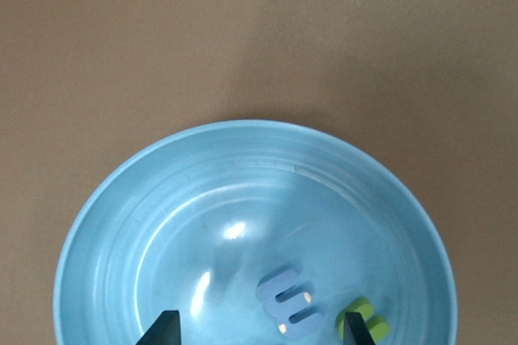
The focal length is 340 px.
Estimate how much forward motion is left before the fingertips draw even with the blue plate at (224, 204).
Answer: About 2.2 cm, forward only.
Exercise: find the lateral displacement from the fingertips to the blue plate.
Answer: Maybe 2.1 cm to the left.
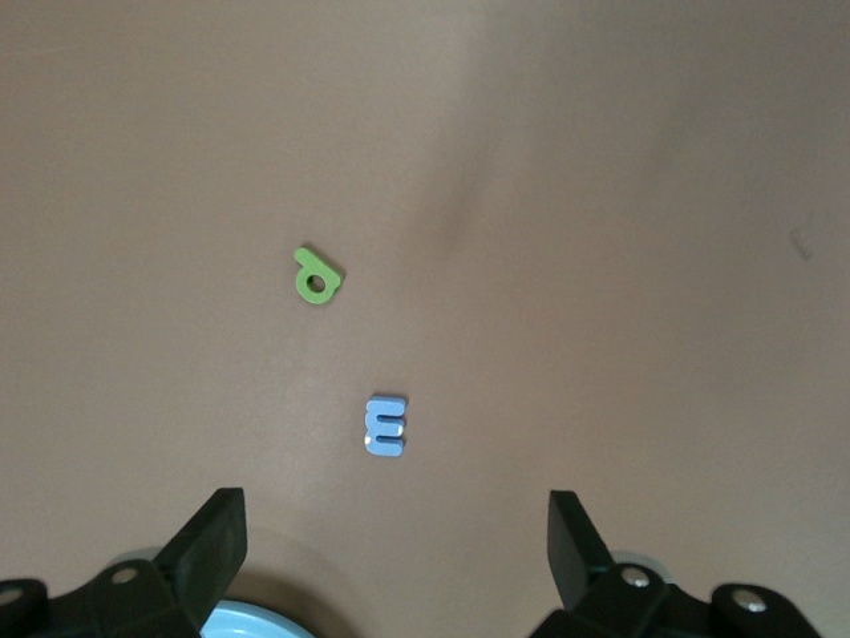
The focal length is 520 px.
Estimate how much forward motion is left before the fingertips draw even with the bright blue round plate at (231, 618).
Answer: About 18.1 cm, forward only.
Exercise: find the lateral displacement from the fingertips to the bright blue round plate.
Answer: Maybe 12.9 cm to the left.
